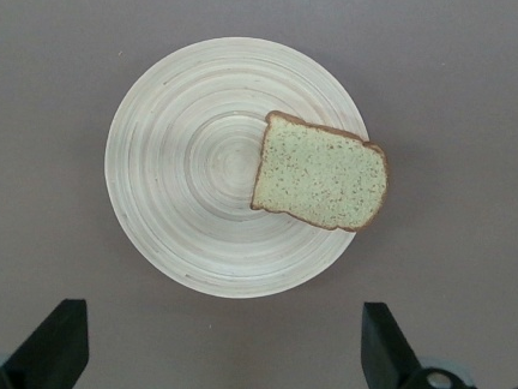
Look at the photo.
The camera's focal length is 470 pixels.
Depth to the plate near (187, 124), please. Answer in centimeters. 54
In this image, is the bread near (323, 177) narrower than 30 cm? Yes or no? yes
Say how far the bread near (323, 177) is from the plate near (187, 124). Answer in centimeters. 17
